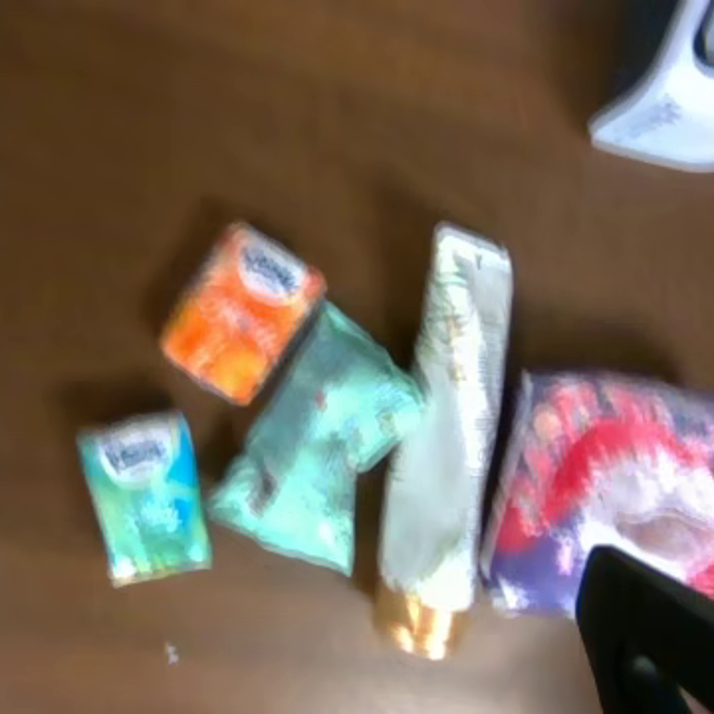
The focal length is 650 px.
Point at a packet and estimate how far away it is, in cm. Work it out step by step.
Location: (133, 453)
Edges: (130, 421), (162, 576)
Size in the image = √((162 - 130)² + (576 - 421)²) = 158 px
True size ≈ 8.0 cm
Depth = focal length × true size / size in the image = 650 × 8.0 / 158 = 32.9 cm
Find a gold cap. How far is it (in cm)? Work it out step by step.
Location: (425, 627)
Edges: (376, 610), (460, 640)
Size in the image = √((460 - 376)² + (640 - 610)²) = 89 px
True size ≈ 4.6 cm
Depth = focal length × true size / size in the image = 650 × 4.6 / 89 = 33.6 cm
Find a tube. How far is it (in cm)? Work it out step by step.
Location: (443, 463)
Edges: (415, 653), (472, 235)
Size in the image = √((472 - 415)² + (653 - 235)²) = 422 px
True size ≈ 21.9 cm
Depth = focal length × true size / size in the image = 650 × 21.9 / 422 = 33.7 cm
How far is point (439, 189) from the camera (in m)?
0.359
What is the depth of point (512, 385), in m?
0.375
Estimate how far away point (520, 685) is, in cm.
39.0
